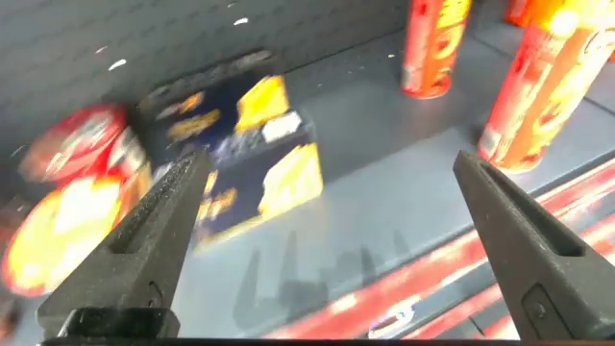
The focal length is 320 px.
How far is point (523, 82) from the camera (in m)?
0.286
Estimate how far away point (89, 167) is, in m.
0.309
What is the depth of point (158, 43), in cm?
34.9
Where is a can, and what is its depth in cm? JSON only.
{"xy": [438, 15], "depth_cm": 36.1}
